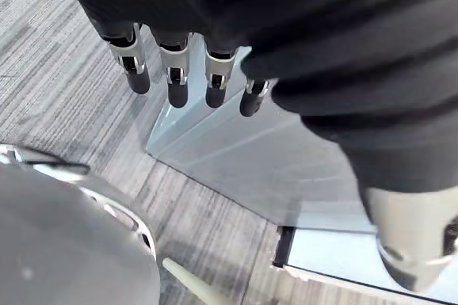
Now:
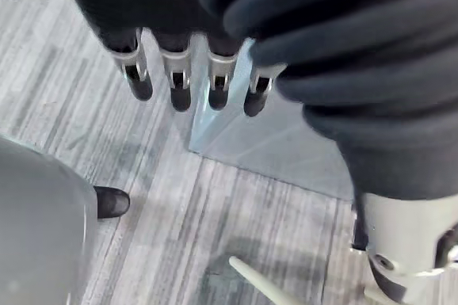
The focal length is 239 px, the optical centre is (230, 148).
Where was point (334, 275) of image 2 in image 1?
[254, 287]
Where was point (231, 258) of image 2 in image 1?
[165, 259]
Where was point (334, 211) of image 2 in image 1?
[263, 230]
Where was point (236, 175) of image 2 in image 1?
[184, 183]
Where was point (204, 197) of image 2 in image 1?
[150, 198]
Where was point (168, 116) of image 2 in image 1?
[130, 116]
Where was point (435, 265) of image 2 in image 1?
moved
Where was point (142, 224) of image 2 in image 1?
hidden
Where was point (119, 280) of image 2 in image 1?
hidden
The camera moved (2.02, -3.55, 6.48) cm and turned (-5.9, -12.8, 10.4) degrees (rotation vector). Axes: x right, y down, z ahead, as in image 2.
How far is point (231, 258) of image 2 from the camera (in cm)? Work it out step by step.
Same point in image 1: (165, 259)
Lens distortion: small
Corrected for the turn = (165, 259) rotated by (5.9, 12.8, -10.4) degrees = (239, 233)
Shift in y = 233 − 258 = -25 px
Pixels from centre = 233 − 148 = 85 px
Depth = (focal length × move down − pixels from centre × move ahead) ÷ shift = (239 × (-3.55) − 85 × 6.48) ÷ (-25) = (-848.45 − 550.8) ÷ (-25) = -1399.25 ÷ (-25) = 56.0 cm
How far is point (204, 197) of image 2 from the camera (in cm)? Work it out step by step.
Same point in image 1: (150, 198)
Lens distortion: small
Corrected for the turn = (150, 198) rotated by (5.9, 12.8, -10.4) degrees = (214, 179)
Shift in y = 179 − 197 = -18 px
Pixels from centre = 179 − 148 = 31 px
Depth = (focal length × move down − pixels from centre × move ahead) ÷ shift = (239 × (-3.55) − 31 × 6.48) ÷ (-18) = (-848.45 − 200.88) ÷ (-18) = -1049.33 ÷ (-18) = 58.3 cm
